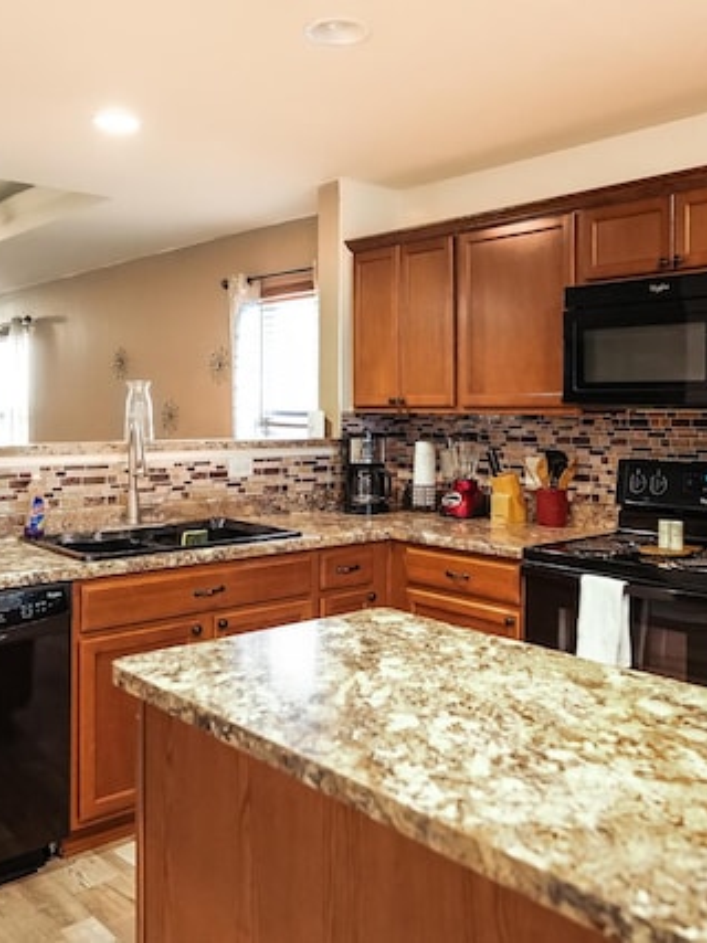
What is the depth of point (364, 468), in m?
3.963
